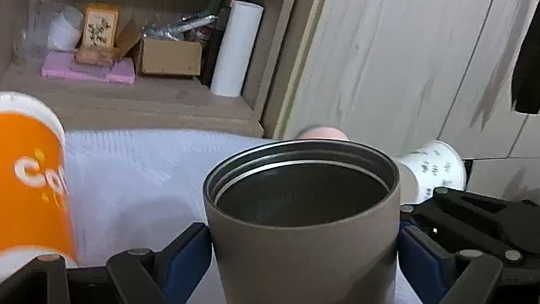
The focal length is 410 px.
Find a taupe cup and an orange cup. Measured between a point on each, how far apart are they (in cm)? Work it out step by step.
Taupe cup: pixel (310, 267), depth ≈ 11.7 cm
Orange cup: pixel (11, 140), depth ≈ 19.6 cm
Offset across the image ≈ 17.4 cm
Depth offset = 19.6 - 11.7 = 7.9 cm
Distance = sqrt(offset across the image^2 + depth offset^2) = sqrt(17.4^2 + 7.9^2) = 19.1 cm
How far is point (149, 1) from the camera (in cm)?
80.3
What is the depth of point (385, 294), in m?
0.14
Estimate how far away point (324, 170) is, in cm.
16.7
